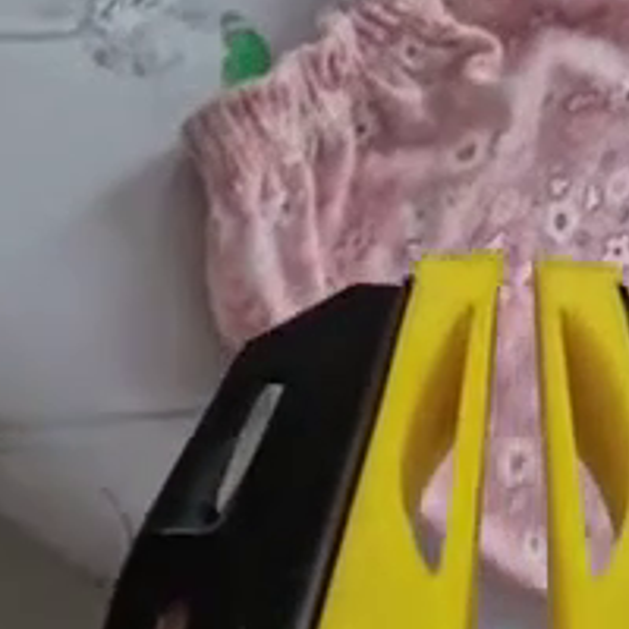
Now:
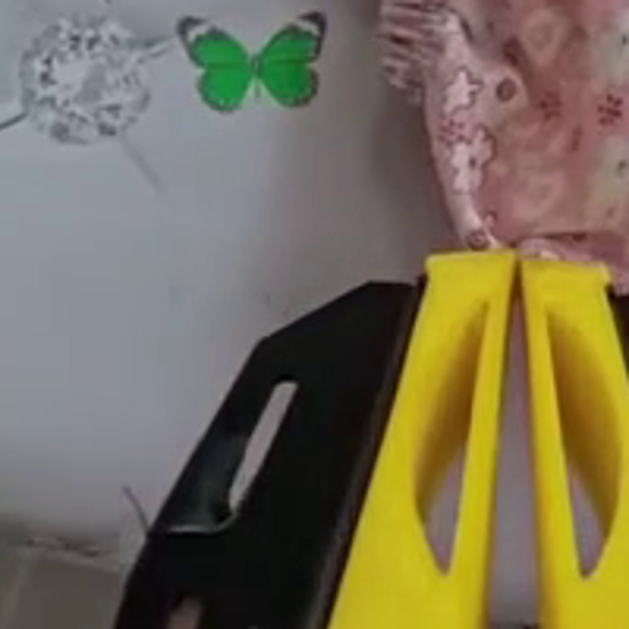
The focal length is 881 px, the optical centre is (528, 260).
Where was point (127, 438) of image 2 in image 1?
[55, 330]
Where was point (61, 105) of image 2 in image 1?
[109, 38]
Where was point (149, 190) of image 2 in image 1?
[154, 129]
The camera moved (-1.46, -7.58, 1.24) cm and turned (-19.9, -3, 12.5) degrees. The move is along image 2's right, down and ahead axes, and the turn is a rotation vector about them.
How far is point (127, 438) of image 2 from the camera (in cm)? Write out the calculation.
Same point in image 1: (55, 330)
Lens distortion: too large to triangulate
Depth by eye ≈ 20.6 cm
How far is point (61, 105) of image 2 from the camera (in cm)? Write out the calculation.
Same point in image 1: (109, 38)
Lens distortion: too large to triangulate
Depth by eye ≈ 19.7 cm
